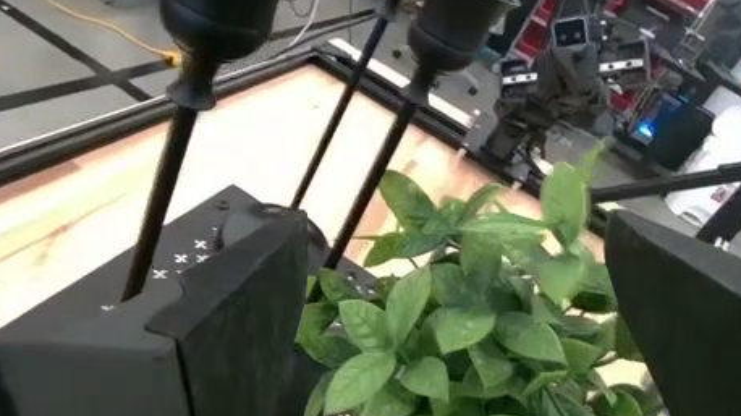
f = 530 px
Estimate the camera's range to the green leafy plant at (444,305).
A) 16.8 cm
B) 10.6 cm
C) 26.4 cm
A) 16.8 cm
Tell me how to nudge the arm so it's aiming right at the green leafy plant at (444,305).
A) 0.1 cm to the left, then 4.9 cm down
B) 0.1 cm to the left, then 4.9 cm up
A) 0.1 cm to the left, then 4.9 cm down
